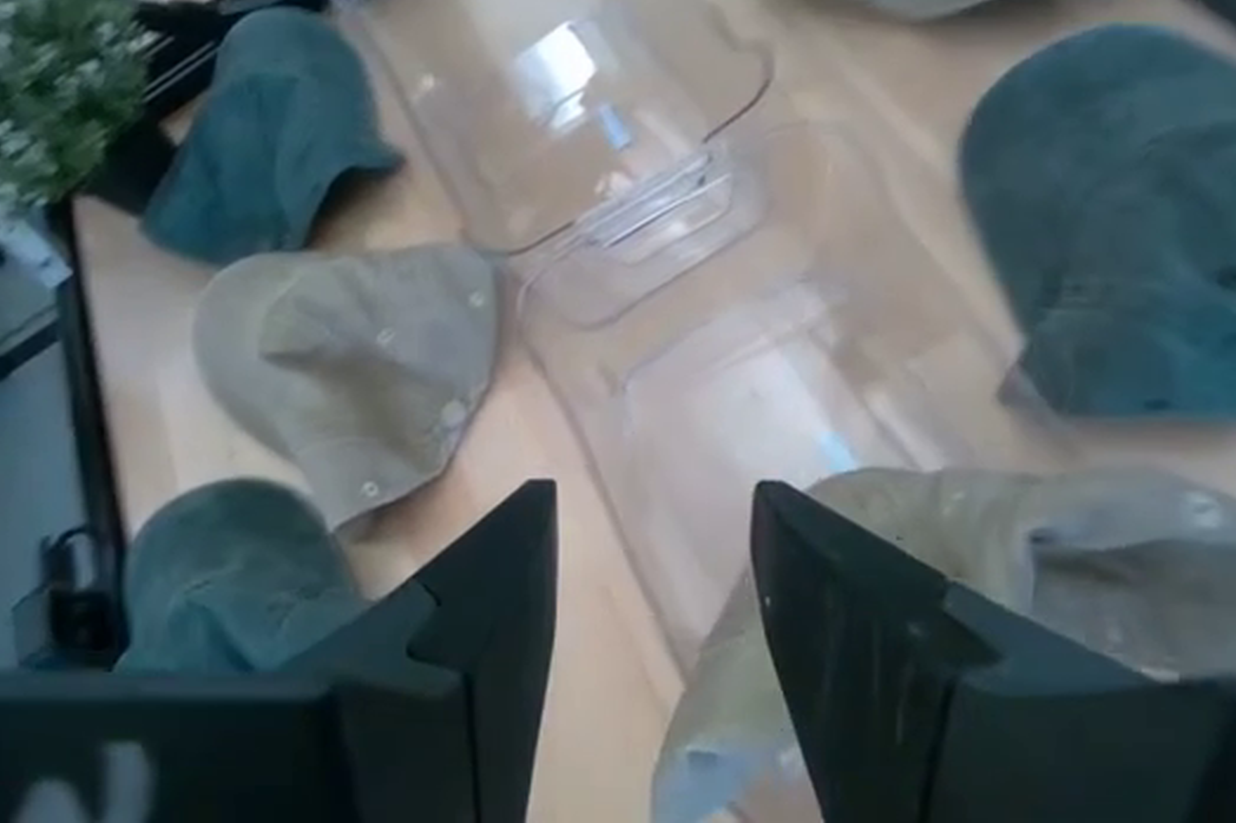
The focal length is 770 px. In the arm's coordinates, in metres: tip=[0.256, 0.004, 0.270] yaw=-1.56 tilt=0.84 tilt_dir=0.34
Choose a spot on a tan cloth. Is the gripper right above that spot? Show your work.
Tan cloth: at (1147, 538)
Spot straight below the gripper: (830, 678)
Gap right in the picture ≈ 0.084 m
Gap up in the picture ≈ 0.013 m
Picture right, in the arm's axes = (cos(yaw), sin(yaw)) = (cos(-1.56), sin(-1.56)) = (0.011, -1.000)
Picture up, in the arm's axes = (-sin(yaw), cos(yaw)) = (1.000, 0.011)
Move = gap right × picture right + gap up × picture up = 0.084 × (0.011, -1.000) + 0.013 × (1.000, 0.011) = (0.014, -0.084) m
Target = tip + move = (0.256, 0.004) + (0.014, -0.084) = (0.270, -0.080) m
Length of the move = √(0.014² + (-0.084)²) = 0.085 m
Lined up (within 0.02 m)? 0.085 ≥ 0.02, so no
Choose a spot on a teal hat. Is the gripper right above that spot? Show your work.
Teal hat: at (1156, 175)
Spot straight below the gripper: (830, 678)
Gap right in the picture ≈ 0.162 m
Gap up in the picture ≈ 0.194 m
Picture right, in the arm's axes = (cos(yaw), sin(yaw)) = (cos(-1.56), sin(-1.56)) = (0.011, -1.000)
Picture up, in the arm's axes = (-sin(yaw), cos(yaw)) = (1.000, 0.011)
Move = gap right × picture right + gap up × picture up = 0.162 × (0.011, -1.000) + 0.194 × (1.000, 0.011) = (0.196, -0.160) m
Target = tip + move = (0.256, 0.004) + (0.196, -0.160) = (0.452, -0.156) m
Length of the move = √(0.196² + (-0.160)²) = 0.253 m
Lined up (within 0.02 m)? 0.253 ≥ 0.02, so no
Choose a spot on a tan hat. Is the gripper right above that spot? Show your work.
Tan hat: at (345, 338)
Spot straight below the gripper: (830, 678)
Gap right in the picture ≈ -0.255 m
Gap up in the picture ≈ 0.193 m
Picture right, in the arm's axes = (cos(yaw), sin(yaw)) = (cos(-1.56), sin(-1.56)) = (0.011, -1.000)
Picture up, in the arm's axes = (-sin(yaw), cos(yaw)) = (1.000, 0.011)
Move = gap right × picture right + gap up × picture up = -0.255 × (0.011, -1.000) + 0.193 × (1.000, 0.011) = (0.190, 0.257) m
Target = tip + move = (0.256, 0.004) + (0.190, 0.257) = (0.446, 0.261) m
Length of the move = √(0.190² + 0.257²) = 0.320 m
Lined up (within 0.02 m)? 0.320 ≥ 0.02, so no
